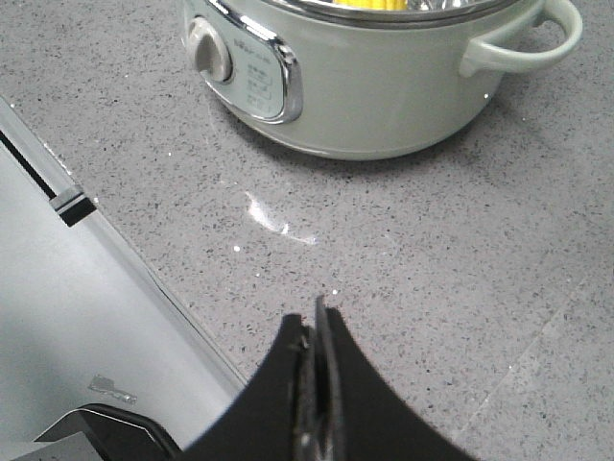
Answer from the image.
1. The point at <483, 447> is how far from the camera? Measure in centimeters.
Roughly 27.1cm.
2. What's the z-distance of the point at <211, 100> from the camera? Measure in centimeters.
Somewhere near 38.3cm.
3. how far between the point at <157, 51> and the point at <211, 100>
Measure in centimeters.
About 7.2cm.
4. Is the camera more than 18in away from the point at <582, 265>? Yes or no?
no
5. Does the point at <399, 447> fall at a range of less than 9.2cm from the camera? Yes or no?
yes
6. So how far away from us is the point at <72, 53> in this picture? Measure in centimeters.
39.8cm from the camera.
